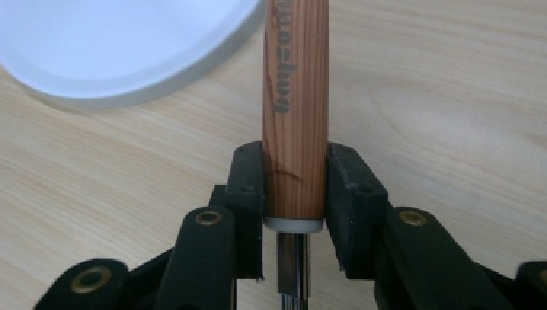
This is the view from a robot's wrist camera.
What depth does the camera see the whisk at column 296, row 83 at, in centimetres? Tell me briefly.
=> The estimated depth of the whisk at column 296, row 83 from the camera is 8.4cm.
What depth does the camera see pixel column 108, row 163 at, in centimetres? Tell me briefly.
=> The estimated depth of pixel column 108, row 163 from the camera is 17.1cm.
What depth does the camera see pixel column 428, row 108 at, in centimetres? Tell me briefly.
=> The estimated depth of pixel column 428, row 108 from the camera is 15.0cm.
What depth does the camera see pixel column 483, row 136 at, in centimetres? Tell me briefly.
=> The estimated depth of pixel column 483, row 136 from the camera is 14.3cm.
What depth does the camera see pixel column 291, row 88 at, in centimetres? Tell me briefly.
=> The estimated depth of pixel column 291, row 88 from the camera is 8.4cm.
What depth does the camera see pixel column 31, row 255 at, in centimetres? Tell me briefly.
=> The estimated depth of pixel column 31, row 255 from the camera is 16.4cm.
